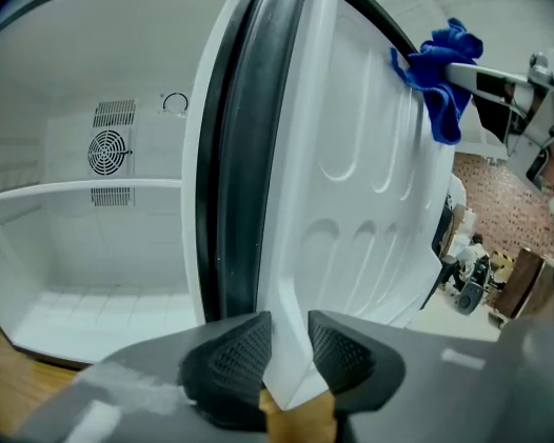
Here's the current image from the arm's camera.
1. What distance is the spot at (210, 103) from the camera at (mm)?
80 millimetres
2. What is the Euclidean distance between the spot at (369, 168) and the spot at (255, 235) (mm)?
118 millimetres
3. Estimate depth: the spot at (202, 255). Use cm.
10.1 centimetres
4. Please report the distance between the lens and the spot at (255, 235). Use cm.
10.3 centimetres
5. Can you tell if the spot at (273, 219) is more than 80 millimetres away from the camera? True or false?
true
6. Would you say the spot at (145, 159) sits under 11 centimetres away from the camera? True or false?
false
